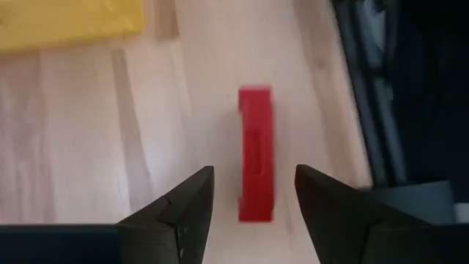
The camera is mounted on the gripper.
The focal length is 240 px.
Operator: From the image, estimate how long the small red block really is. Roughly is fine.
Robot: 7 cm.
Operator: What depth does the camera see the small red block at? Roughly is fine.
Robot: 11 cm.
